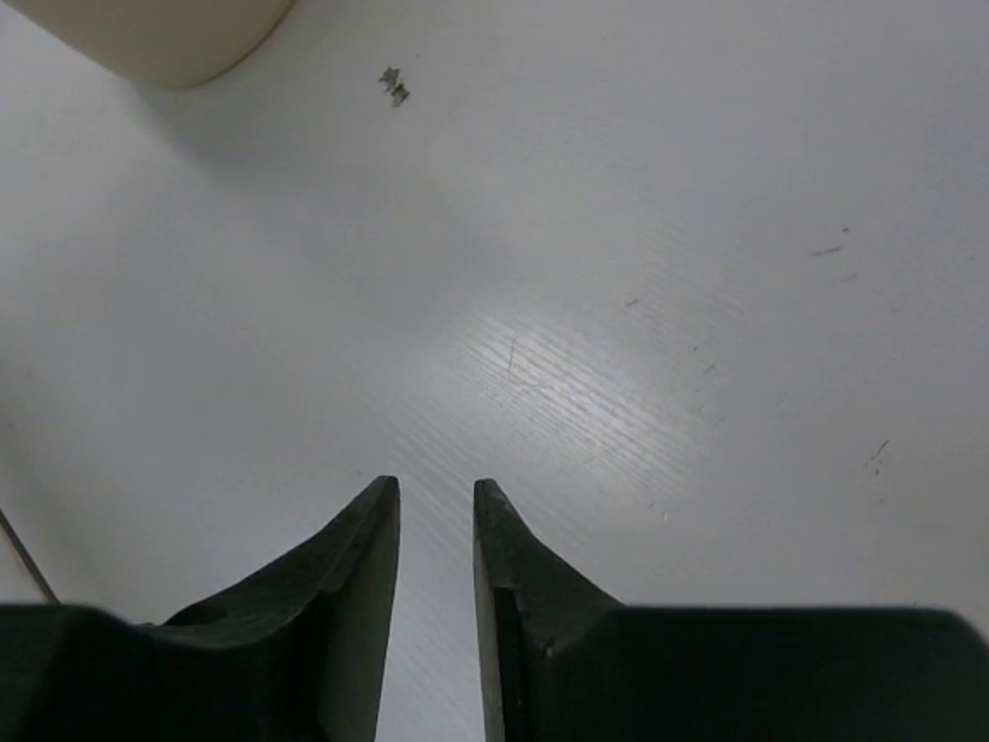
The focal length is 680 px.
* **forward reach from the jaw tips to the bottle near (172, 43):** 379 millimeters.
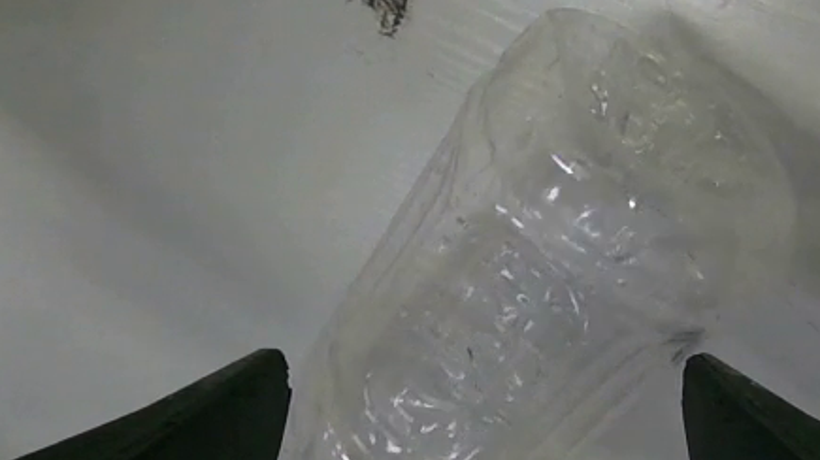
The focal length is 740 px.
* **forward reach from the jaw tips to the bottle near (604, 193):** 46 millimeters.
